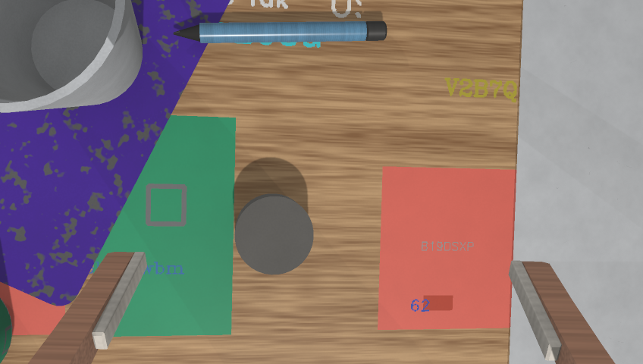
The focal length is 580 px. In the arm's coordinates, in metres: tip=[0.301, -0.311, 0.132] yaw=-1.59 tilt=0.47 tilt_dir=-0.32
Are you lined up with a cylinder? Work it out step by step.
Cylinder: at (274, 233)
Spot straight below the gripper: (282, 208)
Offset right in the picture ~ -0.005 m
Offset up in the picture ~ -0.012 m
Picture right, in the arm's axes = (cos(yaw), sin(yaw)) = (cos(-1.59), sin(-1.59)) = (-0.019, -1.000)
Picture up, in the arm's axes = (-sin(yaw), cos(yaw)) = (1.000, -0.019)
Move = offset right * picture right + offset up * picture up = -0.005 * (-0.019, -1.000) + (-0.012) * (1.000, -0.019) = (-0.012, 0.005) m
New position = tip + move = (0.301, -0.311) + (-0.012, 0.005) = (0.289, -0.306) m
Distance to move = sqrt((-0.012)**2 + 0.005**2) = 0.013 m
Lined up (within 0.02 m)? 0.013 < 0.02, so yes
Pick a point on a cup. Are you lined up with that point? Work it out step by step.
Cup: at (64, 51)
Spot straight below the gripper: (282, 208)
Offset right in the picture ~ -0.106 m
Offset up in the picture ~ 0.074 m
Picture right, in the arm's axes = (cos(yaw), sin(yaw)) = (cos(-1.59), sin(-1.59)) = (-0.019, -1.000)
Picture up, in the arm's axes = (-sin(yaw), cos(yaw)) = (1.000, -0.019)
Move = offset right * picture right + offset up * picture up = -0.106 * (-0.019, -1.000) + 0.074 * (1.000, -0.019) = (0.076, 0.105) m
New position = tip + move = (0.301, -0.311) + (0.076, 0.105) = (0.377, -0.206) m
Distance to move = sqrt(0.076**2 + 0.105**2) = 0.130 m
Lined up (within 0.02 m)? 0.130 >= 0.02, so no
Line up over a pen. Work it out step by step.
Pen: at (285, 32)
Spot straight below the gripper: (282, 208)
Offset right in the picture ~ 0.000 m
Offset up in the picture ~ 0.088 m
Picture right, in the arm's axes = (cos(yaw), sin(yaw)) = (cos(-1.59), sin(-1.59)) = (-0.019, -1.000)
Picture up, in the arm's axes = (-sin(yaw), cos(yaw)) = (1.000, -0.019)
Move = offset right * picture right + offset up * picture up = 0.000 * (-0.019, -1.000) + 0.088 * (1.000, -0.019) = (0.088, -0.002) m
New position = tip + move = (0.301, -0.311) + (0.088, -0.002) = (0.389, -0.313) m
Distance to move = sqrt(0.088**2 + (-0.002)**2) = 0.088 m
Lined up before moving (within 0.02 m)? 0.088 >= 0.02, so no
